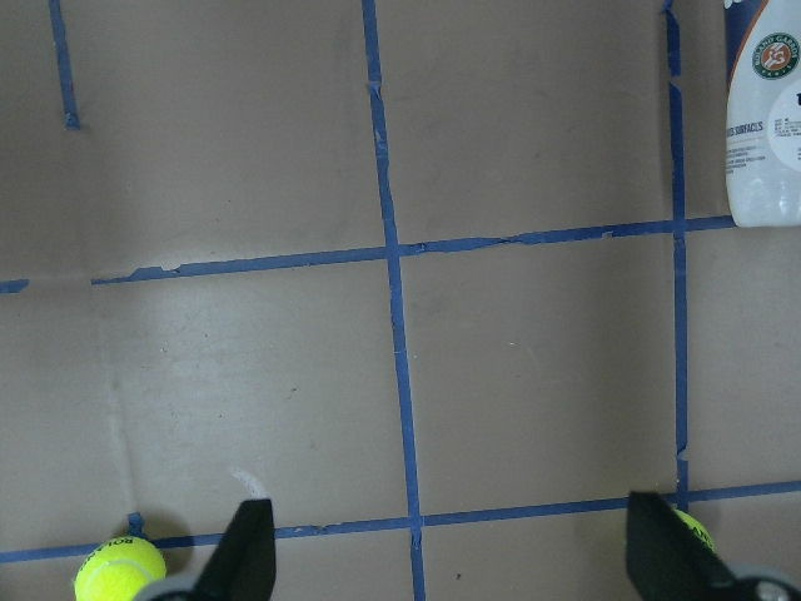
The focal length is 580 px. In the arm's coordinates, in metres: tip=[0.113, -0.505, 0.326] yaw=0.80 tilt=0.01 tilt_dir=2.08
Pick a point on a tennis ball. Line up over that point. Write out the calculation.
Tennis ball: at (127, 562)
Going straight down, the gripper lands at: (417, 338)
Gap right in the picture ≈ -0.235 m
Gap up in the picture ≈ -0.173 m
Picture right, in the arm's axes = (cos(yaw), sin(yaw)) = (cos(0.80), sin(0.80)) = (0.697, 0.717)
Picture up, in the arm's axes = (-sin(yaw), cos(yaw)) = (-0.717, 0.697)
Move = gap right × picture right + gap up × picture up = -0.235 × (0.697, 0.717) + (-0.173) × (-0.717, 0.697) = (-0.040, -0.289) m
Target = tip + move = (0.113, -0.505) + (-0.040, -0.289) = (0.073, -0.794) m
Length of the move = √((-0.040)² + (-0.289)²) = 0.292 m
Lined up to begin with (within 0.02 m)? 0.292 ≥ 0.02, so no
